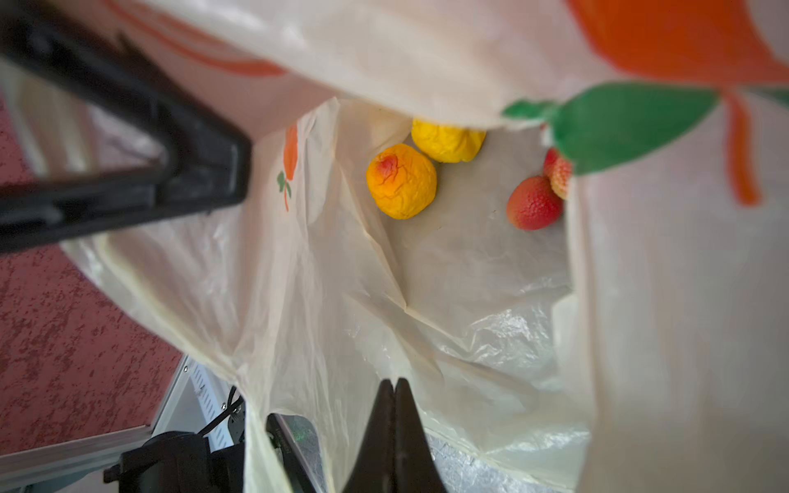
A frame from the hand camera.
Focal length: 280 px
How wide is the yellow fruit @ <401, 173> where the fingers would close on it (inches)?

I'd put it at 2.2 inches.

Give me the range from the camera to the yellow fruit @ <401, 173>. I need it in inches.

Roughly 8.8 inches from the viewpoint.

